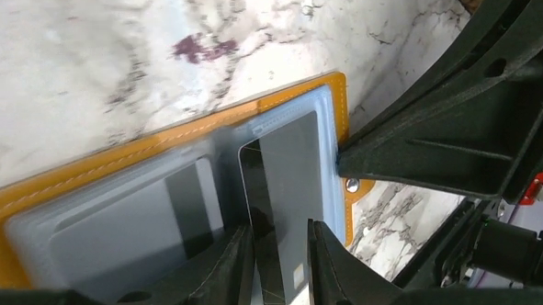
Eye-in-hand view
end effector tip to the dark grey credit card @ column 287, row 199 distance (millimetres) = 15
